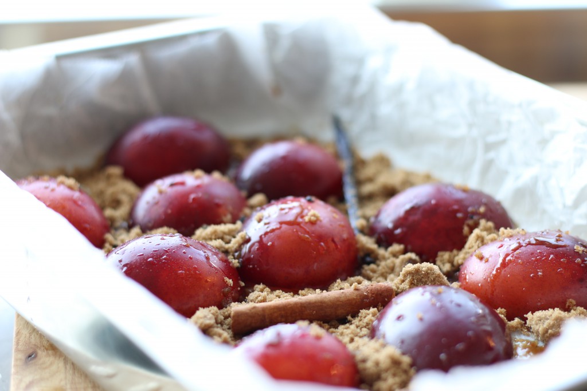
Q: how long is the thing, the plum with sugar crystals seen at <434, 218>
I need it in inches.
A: 2.3 inches.
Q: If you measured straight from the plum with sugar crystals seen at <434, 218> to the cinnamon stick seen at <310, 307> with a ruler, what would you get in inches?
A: 3.2 inches.
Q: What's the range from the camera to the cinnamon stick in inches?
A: 15.0 inches.
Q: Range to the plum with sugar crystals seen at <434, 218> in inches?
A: 17.0 inches.
